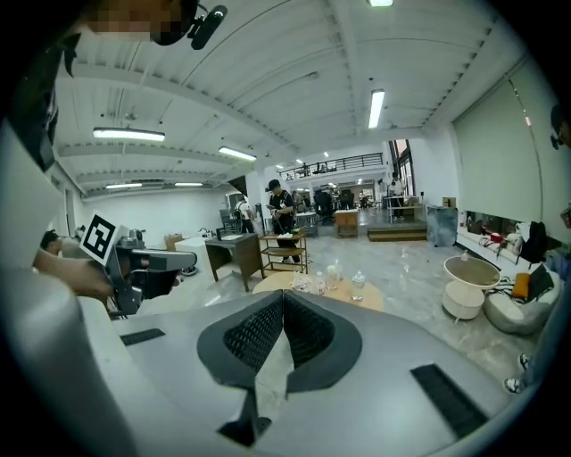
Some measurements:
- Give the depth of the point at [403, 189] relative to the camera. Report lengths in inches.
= 121.3
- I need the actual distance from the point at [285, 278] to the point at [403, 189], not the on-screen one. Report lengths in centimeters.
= 417.0
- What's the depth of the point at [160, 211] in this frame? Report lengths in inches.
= 163.8
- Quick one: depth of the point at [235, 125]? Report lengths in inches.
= 86.8
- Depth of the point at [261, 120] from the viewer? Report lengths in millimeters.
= 2223
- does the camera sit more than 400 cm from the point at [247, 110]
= No
